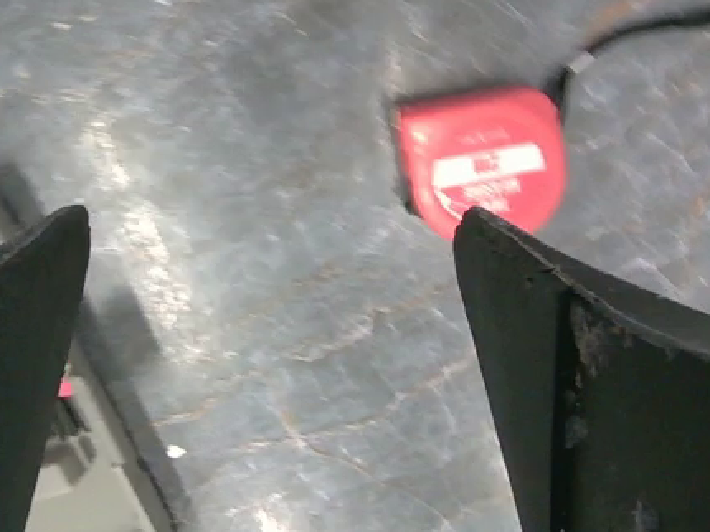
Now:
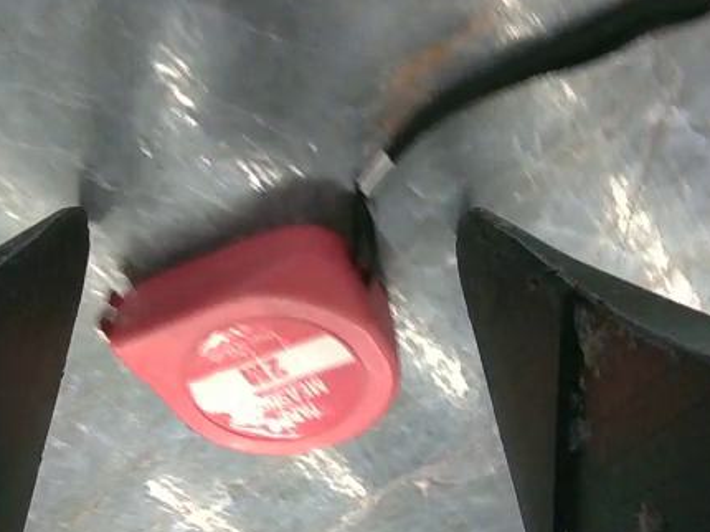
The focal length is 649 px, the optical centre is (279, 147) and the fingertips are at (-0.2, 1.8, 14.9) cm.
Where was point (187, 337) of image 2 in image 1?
[452, 125]
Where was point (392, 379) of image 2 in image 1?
[560, 190]
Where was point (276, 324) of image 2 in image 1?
[509, 128]
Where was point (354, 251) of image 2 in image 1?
[558, 103]
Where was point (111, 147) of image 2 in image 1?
[432, 9]
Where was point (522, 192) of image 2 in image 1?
[644, 107]
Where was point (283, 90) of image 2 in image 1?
[540, 4]
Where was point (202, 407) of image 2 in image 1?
[435, 182]
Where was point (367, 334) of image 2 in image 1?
[556, 152]
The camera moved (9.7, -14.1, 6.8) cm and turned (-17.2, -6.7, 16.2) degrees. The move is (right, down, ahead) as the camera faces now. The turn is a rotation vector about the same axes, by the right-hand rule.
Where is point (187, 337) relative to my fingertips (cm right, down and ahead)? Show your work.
In image 1: (452, 125)
Lens distortion: small
Without the rotation = (452, 125) rotated by (17.2, 6.7, -16.2) degrees = (507, -147)
Disparity in y = -147 − 337 = -484 px
Pixels from centre = -147 − 147 = -294 px
Depth = (focal length × move down − pixels from centre × move ahead) / disparity = (649 × (-14.1) − (-294) × 6.8) / (-484) = (-9150.9 − (-1999.2)) / (-484) = -7151.7 / (-484) = 14.8 cm
Right of the camera = (x − centre x) × depth / focal length = (187 − 279) × 14.8 / 649 = -2.1 cm
Down from the camera = (y − centre y) × depth / focal length = (337 − 147) × 14.8 / 649 = 4.3 cm
Offset = (right, down, depth) − fingertips = (-2.1, 4.3, 14.8) − (-0.2, 1.8, 14.9) = (-1.9, 2.5, -0.1) cm
Would closing now pinch that exact spot? maybe
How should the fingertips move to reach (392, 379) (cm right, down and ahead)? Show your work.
In image 1: (560, 190)
Lens distortion: small
Without the rotation = (560, 190) rotated by (17.2, 6.7, -16.2) degrees = (642, -111)
Disparity in y = -111 − 379 = -490 px
Pixels from centre = -111 − 147 = -258 px
Depth = (focal length × move down − pixels from centre × move ahead) / disparity = (649 × (-14.1) − (-258) × 6.8) / (-490) = (-9150.9 − (-1754.4)) / (-490) = -7396.5 / (-490) = 15.1 cm
Right of the camera = (x − centre x) × depth / focal length = (392 − 279) × 15.1 / 649 = 2.6 cm
Down from the camera = (y − centre y) × depth / focal length = (379 − 147) × 15.1 / 649 = 5.4 cm
Offset = (right, down, depth) − fingertips = (2.6, 5.4, 15.1) − (-0.2, 1.8, 14.9) = (2.8, 3.6, 0.2) cm
Would closing now pinch that exact spot? no
